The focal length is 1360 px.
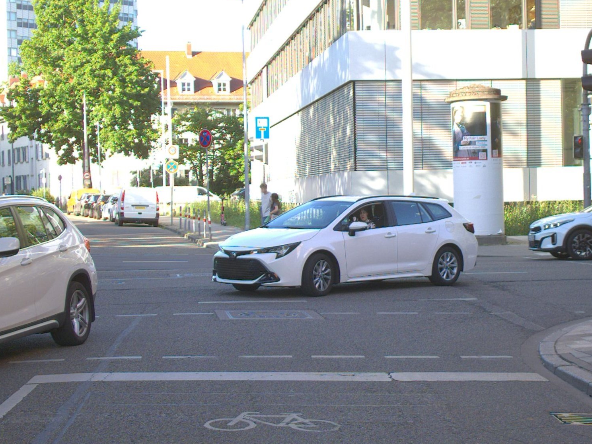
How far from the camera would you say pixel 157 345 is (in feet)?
44.6

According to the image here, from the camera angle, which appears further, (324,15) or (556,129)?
(324,15)

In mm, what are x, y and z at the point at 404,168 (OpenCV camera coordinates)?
(3731, -1830, 47065)

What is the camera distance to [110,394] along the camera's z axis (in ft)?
34.6

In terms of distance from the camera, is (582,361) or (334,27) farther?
(334,27)

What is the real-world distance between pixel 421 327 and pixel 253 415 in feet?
20.7

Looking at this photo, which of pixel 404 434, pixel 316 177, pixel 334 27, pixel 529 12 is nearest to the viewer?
pixel 404 434

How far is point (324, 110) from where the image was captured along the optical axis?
59072 mm

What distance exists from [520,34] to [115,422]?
39942 millimetres

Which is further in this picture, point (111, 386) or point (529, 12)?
point (529, 12)

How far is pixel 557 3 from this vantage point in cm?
4773

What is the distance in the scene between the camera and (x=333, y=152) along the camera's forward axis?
55871 mm

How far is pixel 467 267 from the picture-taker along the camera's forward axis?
70.3 ft

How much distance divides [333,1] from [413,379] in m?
44.0

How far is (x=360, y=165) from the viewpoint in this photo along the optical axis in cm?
4862

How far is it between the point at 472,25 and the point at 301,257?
97.7 feet

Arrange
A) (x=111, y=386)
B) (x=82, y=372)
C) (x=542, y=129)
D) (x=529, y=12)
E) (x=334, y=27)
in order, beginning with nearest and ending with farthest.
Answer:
(x=111, y=386) → (x=82, y=372) → (x=542, y=129) → (x=529, y=12) → (x=334, y=27)

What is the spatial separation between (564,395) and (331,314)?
20.8 ft

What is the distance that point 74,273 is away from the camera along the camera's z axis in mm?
13443

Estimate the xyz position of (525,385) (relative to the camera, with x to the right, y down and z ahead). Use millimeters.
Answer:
(1881, 1331, 11173)

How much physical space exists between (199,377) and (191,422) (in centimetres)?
216

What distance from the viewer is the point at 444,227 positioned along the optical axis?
828 inches

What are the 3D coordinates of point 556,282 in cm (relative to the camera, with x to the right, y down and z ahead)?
(417, 96, 2183)
